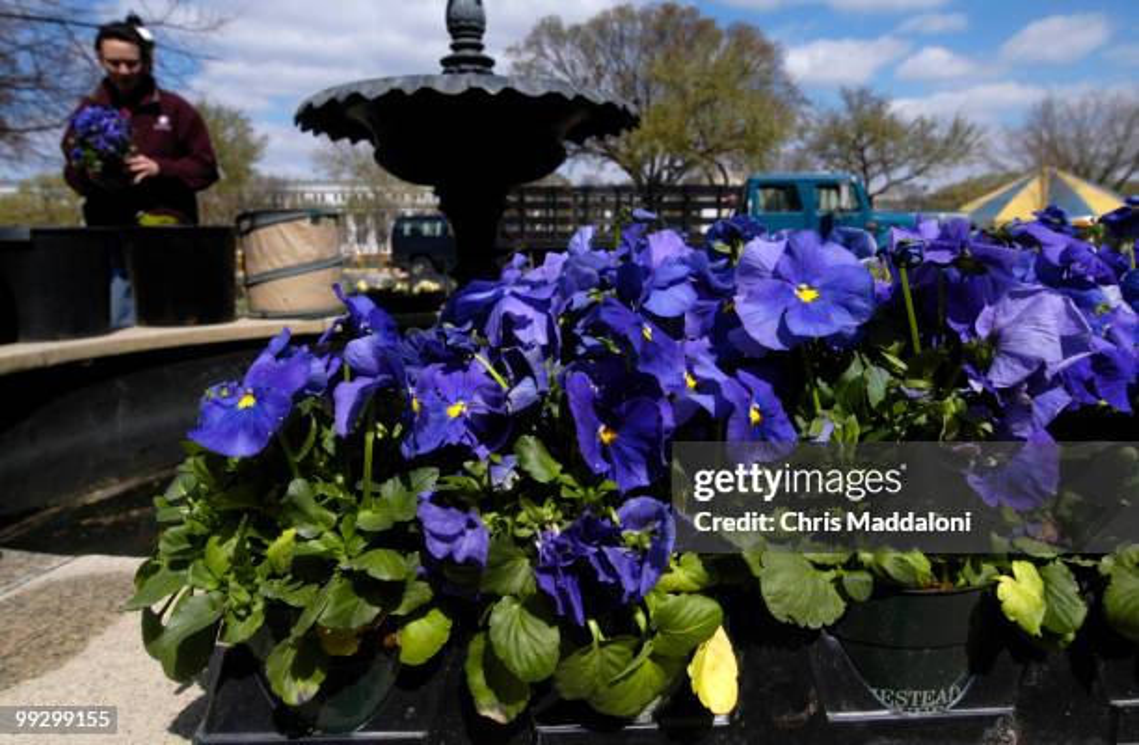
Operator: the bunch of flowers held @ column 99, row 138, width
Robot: 24.6 centimeters
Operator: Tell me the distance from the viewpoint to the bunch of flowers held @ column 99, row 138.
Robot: 490.1 centimeters
